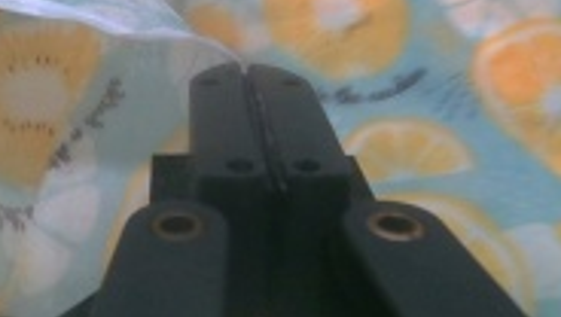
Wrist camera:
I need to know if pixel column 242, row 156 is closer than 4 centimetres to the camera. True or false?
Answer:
False.
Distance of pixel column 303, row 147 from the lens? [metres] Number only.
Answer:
0.086
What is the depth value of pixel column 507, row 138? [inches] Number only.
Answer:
7.5
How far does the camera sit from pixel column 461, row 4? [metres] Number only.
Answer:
0.207
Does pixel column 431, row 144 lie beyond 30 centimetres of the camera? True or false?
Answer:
False.
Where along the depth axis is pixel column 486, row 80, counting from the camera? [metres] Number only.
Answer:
0.198
